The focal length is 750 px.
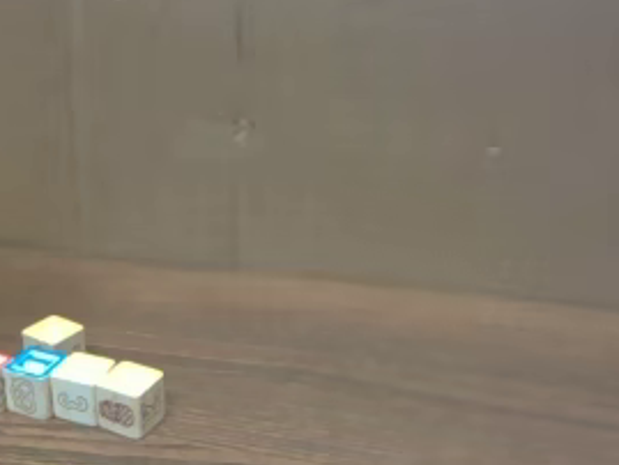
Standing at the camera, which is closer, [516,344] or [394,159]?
[516,344]

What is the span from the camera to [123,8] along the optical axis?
0.59m

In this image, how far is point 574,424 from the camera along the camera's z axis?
462 mm

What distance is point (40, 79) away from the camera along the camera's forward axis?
618mm

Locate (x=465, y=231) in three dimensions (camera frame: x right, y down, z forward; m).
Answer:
(0.117, 0.001, 0.605)

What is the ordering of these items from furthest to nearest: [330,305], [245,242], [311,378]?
1. [245,242]
2. [330,305]
3. [311,378]

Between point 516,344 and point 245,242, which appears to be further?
point 245,242

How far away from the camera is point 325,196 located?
61.3 centimetres

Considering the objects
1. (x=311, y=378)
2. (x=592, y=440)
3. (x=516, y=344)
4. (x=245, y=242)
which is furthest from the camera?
(x=245, y=242)

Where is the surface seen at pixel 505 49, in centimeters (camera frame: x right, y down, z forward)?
(13.1, -12.5, 56.1)

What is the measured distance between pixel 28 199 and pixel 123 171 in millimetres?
100

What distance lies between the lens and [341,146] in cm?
59.8

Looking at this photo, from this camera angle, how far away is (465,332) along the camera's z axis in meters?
0.56

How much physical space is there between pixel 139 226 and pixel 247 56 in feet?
0.57

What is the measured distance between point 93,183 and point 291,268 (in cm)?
18.7

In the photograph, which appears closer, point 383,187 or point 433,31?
point 433,31

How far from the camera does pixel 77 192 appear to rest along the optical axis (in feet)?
2.12

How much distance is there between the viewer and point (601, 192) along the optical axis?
1.909ft

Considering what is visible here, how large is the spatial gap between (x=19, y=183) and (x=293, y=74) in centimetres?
26.6

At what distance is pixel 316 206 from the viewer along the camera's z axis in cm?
61.6

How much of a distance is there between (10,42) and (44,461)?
382mm

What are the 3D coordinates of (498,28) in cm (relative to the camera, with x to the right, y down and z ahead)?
(12.6, -13.8, 55.7)

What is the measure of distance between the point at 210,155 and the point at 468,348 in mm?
250
